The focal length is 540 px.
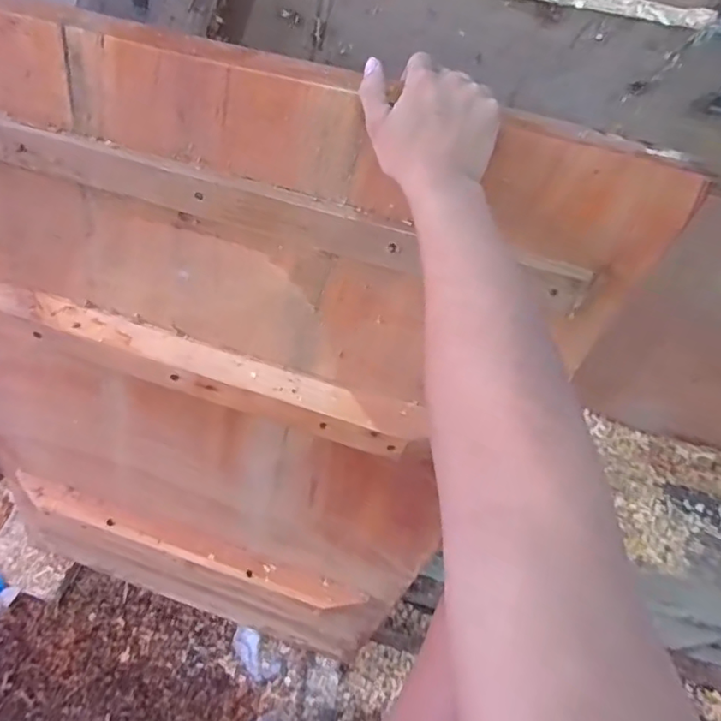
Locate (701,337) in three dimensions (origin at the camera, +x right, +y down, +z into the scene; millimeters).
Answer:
(477, -44, 858)

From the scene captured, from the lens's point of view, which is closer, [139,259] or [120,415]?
[139,259]

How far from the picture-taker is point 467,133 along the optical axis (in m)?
0.385

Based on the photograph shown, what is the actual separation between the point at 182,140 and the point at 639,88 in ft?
1.552

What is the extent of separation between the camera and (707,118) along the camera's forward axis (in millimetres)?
599

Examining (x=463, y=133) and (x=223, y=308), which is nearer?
(x=463, y=133)

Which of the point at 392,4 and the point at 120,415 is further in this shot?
the point at 120,415

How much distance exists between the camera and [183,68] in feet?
1.300

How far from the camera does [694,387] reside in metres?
0.965

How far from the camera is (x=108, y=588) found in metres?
1.358

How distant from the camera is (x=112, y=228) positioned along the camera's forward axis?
54.2cm

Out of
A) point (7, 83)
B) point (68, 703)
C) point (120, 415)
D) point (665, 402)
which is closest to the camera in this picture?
point (7, 83)

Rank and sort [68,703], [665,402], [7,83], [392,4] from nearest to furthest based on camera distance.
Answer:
[7,83]
[392,4]
[665,402]
[68,703]

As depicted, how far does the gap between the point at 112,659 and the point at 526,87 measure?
1.444 metres

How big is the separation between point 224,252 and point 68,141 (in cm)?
18.4

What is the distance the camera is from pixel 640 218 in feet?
1.477

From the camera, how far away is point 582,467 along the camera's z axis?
0.873 feet

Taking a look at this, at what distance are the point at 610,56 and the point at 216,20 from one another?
1.375ft

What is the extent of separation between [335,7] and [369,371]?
0.402m

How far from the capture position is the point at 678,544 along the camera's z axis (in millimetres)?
963

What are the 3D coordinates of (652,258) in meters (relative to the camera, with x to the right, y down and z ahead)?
(0.232, -0.089, 0.473)

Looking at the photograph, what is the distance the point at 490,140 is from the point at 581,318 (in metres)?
0.205

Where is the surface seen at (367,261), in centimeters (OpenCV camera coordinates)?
(0.3, -9.7, 51.0)
